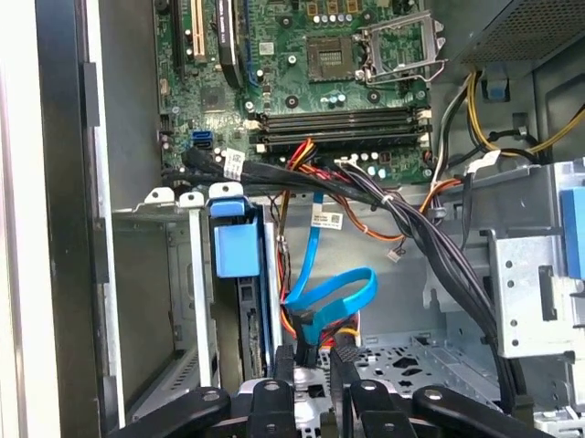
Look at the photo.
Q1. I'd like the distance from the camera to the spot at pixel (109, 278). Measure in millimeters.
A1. Around 174 millimeters

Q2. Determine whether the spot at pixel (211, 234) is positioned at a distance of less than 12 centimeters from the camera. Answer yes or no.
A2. No

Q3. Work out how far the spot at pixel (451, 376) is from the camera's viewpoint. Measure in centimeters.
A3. Around 25.4 centimeters

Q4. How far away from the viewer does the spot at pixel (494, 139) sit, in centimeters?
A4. Around 33.9 centimeters

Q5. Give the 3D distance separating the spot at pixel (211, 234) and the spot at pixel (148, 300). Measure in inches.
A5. Around 4.8 inches

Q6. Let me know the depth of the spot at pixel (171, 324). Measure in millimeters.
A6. Around 326 millimeters

